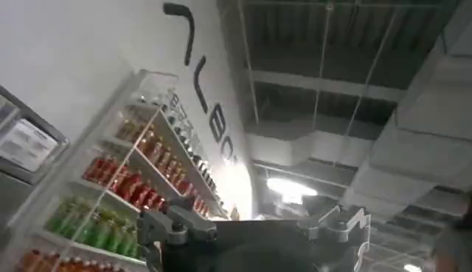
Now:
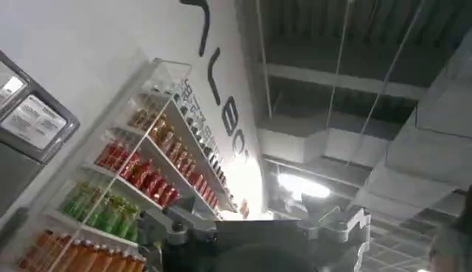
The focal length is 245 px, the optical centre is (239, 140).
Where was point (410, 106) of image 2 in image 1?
[390, 108]
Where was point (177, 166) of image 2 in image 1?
[166, 176]
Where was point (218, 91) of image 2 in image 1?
[205, 99]
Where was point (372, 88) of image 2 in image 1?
[354, 91]
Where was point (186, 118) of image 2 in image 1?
[174, 128]
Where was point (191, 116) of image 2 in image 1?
[179, 125]
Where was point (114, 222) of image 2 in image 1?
[104, 237]
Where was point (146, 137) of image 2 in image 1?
[134, 149]
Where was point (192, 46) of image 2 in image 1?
[178, 57]
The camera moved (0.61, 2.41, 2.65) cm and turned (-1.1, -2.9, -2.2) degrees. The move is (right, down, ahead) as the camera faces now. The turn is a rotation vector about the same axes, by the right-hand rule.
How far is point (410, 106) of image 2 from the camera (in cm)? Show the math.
Same point in image 1: (390, 108)
Lens distortion: small
With the camera's turn undone = (390, 108) rotated by (1.1, 2.9, 2.2) degrees = (409, 108)
Disparity in y = 108 - 106 = 2 px, too small to triangulate
Depth ≈ 395.6 cm
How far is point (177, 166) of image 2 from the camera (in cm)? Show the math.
Same point in image 1: (166, 176)
Lens distortion: small
With the camera's turn undone = (166, 176) rotated by (1.1, 2.9, 2.2) degrees = (178, 168)
Disparity in y = 168 - 166 = 2 px, too small to triangulate
Depth ≈ 215.6 cm
